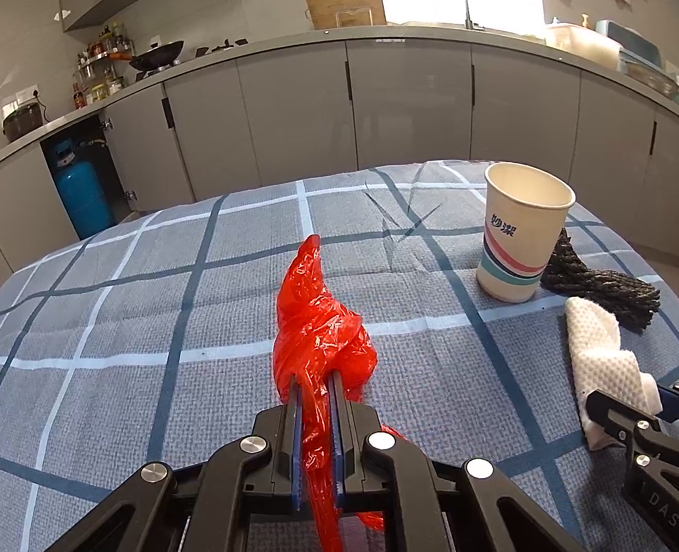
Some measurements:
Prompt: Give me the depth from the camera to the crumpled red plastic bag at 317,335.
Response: 115 millimeters

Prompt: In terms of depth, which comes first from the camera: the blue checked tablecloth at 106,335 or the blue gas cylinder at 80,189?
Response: The blue checked tablecloth

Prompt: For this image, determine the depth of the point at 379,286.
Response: 231 millimeters

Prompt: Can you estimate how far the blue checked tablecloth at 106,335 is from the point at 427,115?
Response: 1124 millimeters

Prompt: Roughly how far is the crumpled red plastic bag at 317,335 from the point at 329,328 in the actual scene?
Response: 6 millimeters

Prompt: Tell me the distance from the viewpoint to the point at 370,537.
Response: 103 millimeters

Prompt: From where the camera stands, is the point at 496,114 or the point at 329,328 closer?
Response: The point at 329,328

